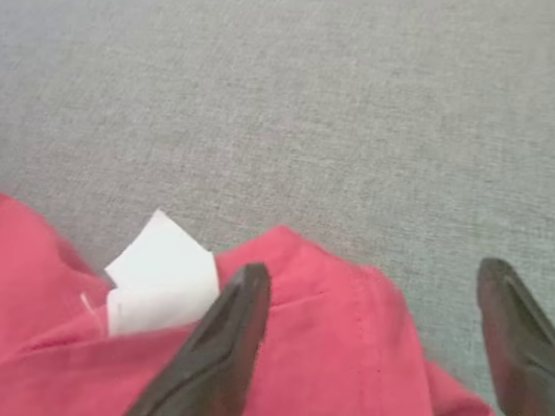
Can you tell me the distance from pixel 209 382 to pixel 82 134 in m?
0.180

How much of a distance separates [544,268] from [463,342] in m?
0.040

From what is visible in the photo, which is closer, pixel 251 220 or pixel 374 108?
pixel 251 220

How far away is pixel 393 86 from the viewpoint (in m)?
0.222

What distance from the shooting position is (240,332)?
9.2cm

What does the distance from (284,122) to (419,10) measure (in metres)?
0.098

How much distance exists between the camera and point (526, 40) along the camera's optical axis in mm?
227

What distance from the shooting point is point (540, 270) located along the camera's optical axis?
0.163 m

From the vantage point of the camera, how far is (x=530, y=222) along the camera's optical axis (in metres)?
0.173

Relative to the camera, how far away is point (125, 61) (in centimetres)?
26.3

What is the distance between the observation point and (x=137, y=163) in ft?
0.729

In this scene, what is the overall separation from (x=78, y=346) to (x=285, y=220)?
0.289ft

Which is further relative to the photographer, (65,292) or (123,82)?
(123,82)

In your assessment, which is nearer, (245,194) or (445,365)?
(445,365)

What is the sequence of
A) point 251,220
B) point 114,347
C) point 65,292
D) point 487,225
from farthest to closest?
point 251,220 > point 487,225 > point 65,292 > point 114,347

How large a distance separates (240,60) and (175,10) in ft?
0.197

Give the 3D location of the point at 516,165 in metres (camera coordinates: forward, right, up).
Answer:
(0.187, 0.092, 0.017)

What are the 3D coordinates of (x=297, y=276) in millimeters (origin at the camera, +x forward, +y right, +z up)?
(140, 6, -19)

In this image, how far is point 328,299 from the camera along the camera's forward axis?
133 mm

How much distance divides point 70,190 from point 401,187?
0.131 metres

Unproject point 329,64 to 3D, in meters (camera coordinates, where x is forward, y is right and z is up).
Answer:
(0.237, 0.024, 0.065)

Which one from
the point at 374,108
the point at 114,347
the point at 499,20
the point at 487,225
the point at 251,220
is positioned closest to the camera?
the point at 114,347

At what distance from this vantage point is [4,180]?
0.231 m
